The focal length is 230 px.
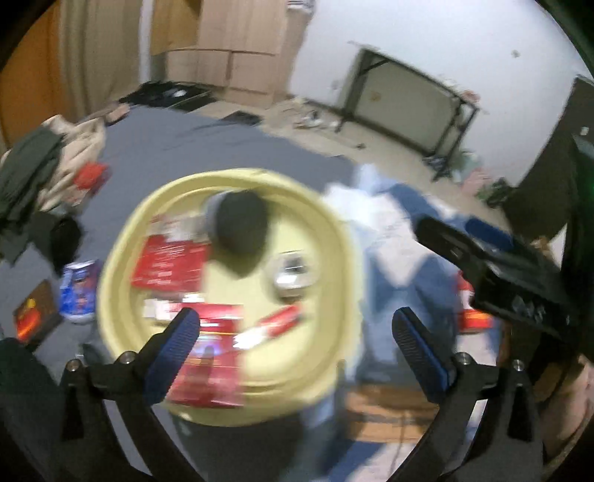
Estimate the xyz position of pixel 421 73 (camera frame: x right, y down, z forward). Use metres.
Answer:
(0.804, -1.088, 0.968)

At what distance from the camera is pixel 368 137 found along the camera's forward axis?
5.328 feet

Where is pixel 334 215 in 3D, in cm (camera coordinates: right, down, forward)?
(4.8, -3.7, 27.3)

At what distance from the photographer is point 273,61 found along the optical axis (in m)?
1.238

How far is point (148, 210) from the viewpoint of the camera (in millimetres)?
231

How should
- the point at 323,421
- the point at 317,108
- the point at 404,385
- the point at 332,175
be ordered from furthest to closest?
the point at 317,108, the point at 332,175, the point at 404,385, the point at 323,421

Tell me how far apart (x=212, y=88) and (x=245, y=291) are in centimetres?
192.7

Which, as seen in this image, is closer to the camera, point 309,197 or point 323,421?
point 323,421

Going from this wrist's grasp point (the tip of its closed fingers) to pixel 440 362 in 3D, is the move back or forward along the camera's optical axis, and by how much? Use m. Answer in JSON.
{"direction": "back", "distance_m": 0.069}

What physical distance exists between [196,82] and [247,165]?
5.960 feet

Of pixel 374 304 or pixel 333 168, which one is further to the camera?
pixel 333 168

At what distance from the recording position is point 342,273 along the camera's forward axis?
23.5 centimetres

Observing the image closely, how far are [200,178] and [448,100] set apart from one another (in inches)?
80.60

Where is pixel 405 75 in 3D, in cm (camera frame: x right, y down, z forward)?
(88.7, -135.9, 129.3)

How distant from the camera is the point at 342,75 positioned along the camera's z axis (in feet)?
4.908

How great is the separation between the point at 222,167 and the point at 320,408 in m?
0.339

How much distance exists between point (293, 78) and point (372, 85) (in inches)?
27.03

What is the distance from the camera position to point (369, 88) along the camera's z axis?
1.502m

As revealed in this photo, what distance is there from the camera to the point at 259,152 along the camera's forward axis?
0.362 m

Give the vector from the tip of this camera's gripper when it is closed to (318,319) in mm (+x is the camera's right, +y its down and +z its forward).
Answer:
(24, 38, 88)

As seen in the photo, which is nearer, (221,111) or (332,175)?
(332,175)

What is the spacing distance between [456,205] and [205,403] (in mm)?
1838

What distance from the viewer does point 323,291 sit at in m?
0.232

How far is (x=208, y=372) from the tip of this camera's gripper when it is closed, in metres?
0.086

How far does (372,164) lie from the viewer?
1.380 m

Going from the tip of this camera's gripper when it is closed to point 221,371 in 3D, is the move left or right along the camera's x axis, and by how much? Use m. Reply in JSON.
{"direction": "left", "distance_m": 0.053}

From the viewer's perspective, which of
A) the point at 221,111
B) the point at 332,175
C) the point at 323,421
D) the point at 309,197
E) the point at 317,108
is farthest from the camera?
the point at 317,108
